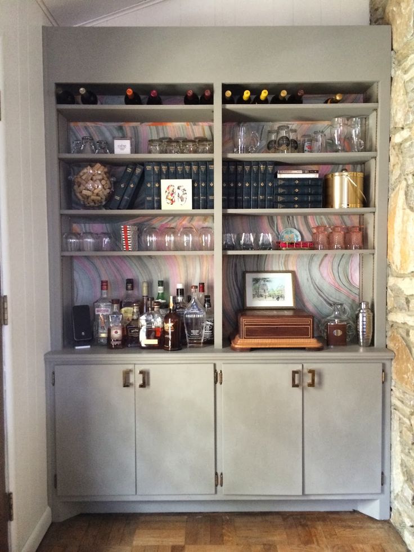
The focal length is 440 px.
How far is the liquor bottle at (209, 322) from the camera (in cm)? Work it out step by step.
Edges: (208, 294), (209, 344)
Physical size ~ 28.5 cm
Size in pixels = sqrt((209 - 208)**2 + (344 - 294)**2) = 50 px
Depth = focal length * physical size / size in pixels = 440 * 28.5 / 50 = 250.8 cm
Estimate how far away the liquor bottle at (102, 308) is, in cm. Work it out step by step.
Edges: (103, 279), (103, 345)
Physical size ~ 38.5 cm
Size in pixels = 345 - 279 = 66 px
Depth = focal length * physical size / size in pixels = 440 * 38.5 / 66 = 256.7 cm
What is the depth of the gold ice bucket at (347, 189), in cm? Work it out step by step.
Edges: (325, 189), (364, 189)
Physical size ~ 21.7 cm
Size in pixels = 364 - 325 = 39 px
Depth = focal length * physical size / size in pixels = 440 * 21.7 / 39 = 244.8 cm
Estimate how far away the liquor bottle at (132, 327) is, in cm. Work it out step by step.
Edges: (134, 303), (133, 347)
Physical size ~ 24.8 cm
Size in pixels = sqrt((134 - 133)**2 + (347 - 303)**2) = 44 px
Depth = focal length * physical size / size in pixels = 440 * 24.8 / 44 = 248.0 cm
